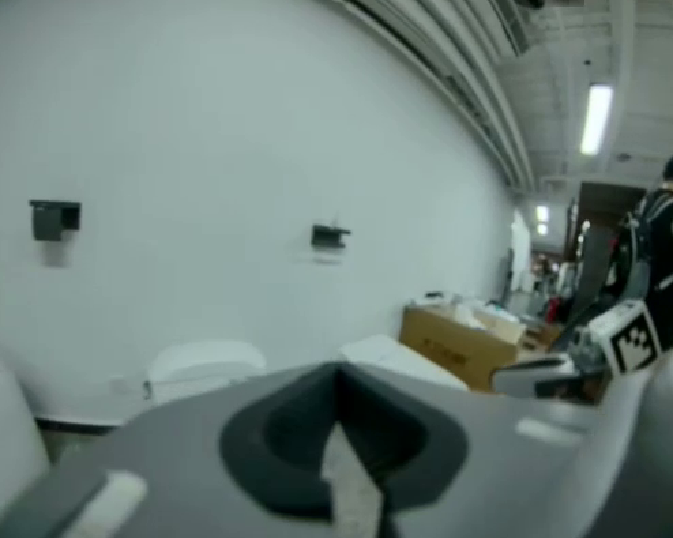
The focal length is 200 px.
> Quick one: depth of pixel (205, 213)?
Depth: 0.68 meters.
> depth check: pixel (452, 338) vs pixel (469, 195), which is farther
That's pixel (469, 195).
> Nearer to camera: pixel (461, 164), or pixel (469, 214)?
I'd say pixel (461, 164).
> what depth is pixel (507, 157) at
The camera is 2.16 meters from pixel (507, 157).
